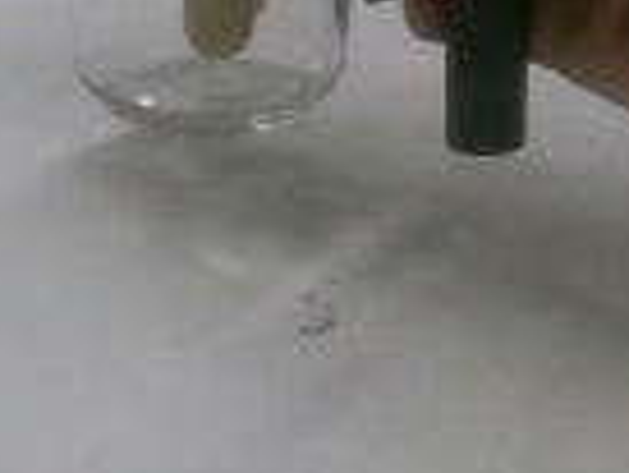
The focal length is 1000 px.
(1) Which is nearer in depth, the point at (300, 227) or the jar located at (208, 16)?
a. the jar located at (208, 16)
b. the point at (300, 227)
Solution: a.
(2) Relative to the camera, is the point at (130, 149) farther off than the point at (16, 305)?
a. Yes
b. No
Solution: a.
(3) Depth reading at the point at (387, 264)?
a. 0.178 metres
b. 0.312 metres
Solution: b.
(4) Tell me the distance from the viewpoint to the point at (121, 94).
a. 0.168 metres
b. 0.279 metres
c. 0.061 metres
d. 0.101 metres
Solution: b.
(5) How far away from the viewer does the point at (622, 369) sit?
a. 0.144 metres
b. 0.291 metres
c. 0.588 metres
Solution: b.
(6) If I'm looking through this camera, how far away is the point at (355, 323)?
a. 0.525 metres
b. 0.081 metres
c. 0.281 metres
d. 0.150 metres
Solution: c.
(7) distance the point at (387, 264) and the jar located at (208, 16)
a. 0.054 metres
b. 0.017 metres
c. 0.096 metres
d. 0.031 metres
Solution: c.
